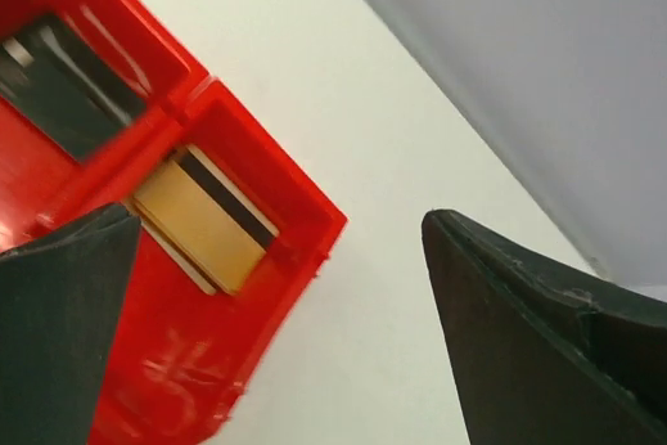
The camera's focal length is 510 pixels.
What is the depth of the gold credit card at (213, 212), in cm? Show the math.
Real span ≈ 5.5 cm
Edge pixels: (178, 248), (237, 189)
Span in pixels = √((237 − 178)² + (248 − 189)²) = 83 px
Depth = focal length × real span / span in pixels = 510 × 5.5 / 83 = 33.8 cm
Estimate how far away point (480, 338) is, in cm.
10.8
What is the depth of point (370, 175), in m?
0.43
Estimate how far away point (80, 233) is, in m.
0.12
